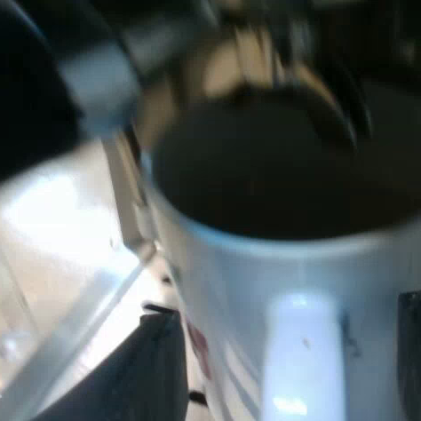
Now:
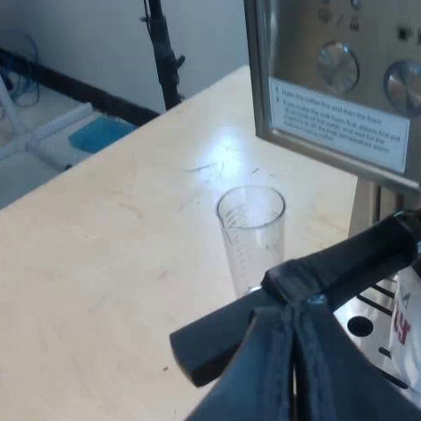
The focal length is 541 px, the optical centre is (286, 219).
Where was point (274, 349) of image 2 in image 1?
on the gripper
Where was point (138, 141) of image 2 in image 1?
out of view
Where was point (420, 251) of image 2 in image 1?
[103, 101]
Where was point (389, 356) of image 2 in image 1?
[206, 403]
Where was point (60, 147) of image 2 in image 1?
out of view
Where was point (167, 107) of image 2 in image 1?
out of view
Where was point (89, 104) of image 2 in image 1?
out of view
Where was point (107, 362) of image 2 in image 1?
out of view
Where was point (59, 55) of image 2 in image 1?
out of view
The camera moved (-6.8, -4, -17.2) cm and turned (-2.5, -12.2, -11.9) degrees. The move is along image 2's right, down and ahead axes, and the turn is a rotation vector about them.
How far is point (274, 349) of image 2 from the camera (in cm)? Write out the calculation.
Same point in image 1: it moves with the camera, so can't triangulate
Depth by eye ≈ 9.4 cm
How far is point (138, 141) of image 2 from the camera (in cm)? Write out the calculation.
Same point in image 1: out of view, so can't triangulate
Depth by eye ≈ 68.8 cm
